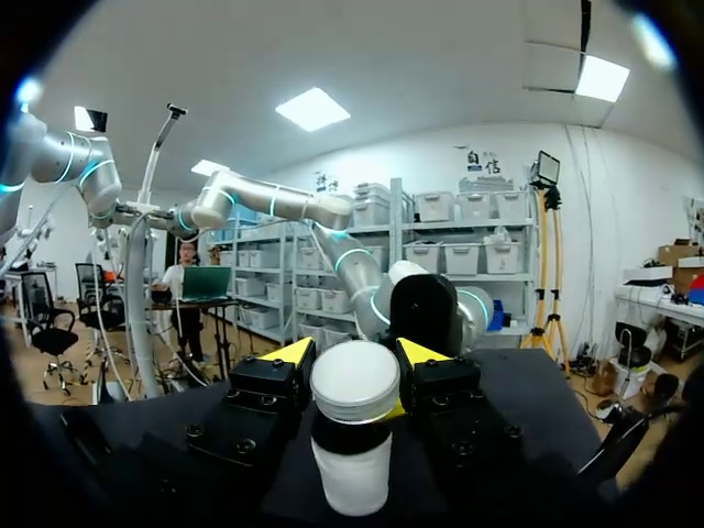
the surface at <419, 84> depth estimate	1.59 m
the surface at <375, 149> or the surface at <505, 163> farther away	the surface at <375, 149>
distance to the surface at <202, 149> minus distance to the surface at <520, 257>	0.96 m
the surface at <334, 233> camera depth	0.66 m
